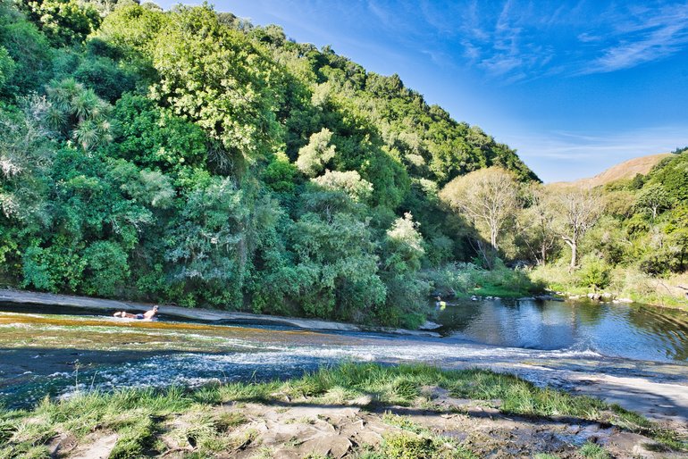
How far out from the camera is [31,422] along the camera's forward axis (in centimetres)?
401

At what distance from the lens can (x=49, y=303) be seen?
12.0 meters

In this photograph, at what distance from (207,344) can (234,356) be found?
4.95ft

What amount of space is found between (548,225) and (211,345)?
53.7 metres

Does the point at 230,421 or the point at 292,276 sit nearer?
the point at 230,421

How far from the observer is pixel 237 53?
64.5 feet

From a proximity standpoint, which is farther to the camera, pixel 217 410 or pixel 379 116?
pixel 379 116

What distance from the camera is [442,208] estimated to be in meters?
57.9

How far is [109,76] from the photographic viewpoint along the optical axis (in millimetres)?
18078

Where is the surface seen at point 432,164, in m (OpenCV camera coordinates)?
(16.11, -11.86, 69.12)

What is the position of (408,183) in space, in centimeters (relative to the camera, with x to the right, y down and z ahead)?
(843, -599, 4916)

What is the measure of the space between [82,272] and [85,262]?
81 centimetres

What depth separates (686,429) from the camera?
4.95m

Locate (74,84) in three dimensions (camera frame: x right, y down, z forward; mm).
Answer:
(-10863, -5855, 15227)

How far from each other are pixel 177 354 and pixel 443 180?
217ft

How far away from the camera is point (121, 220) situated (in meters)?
13.9

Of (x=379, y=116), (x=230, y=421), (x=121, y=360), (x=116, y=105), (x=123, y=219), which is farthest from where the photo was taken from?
(x=379, y=116)

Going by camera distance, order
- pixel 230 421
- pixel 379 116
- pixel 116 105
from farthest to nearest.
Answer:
pixel 379 116 → pixel 116 105 → pixel 230 421

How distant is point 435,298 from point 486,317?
8.74 meters

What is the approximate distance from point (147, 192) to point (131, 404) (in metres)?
11.2

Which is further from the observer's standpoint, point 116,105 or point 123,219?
point 116,105

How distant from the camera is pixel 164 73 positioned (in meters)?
17.4

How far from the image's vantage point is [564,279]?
144ft
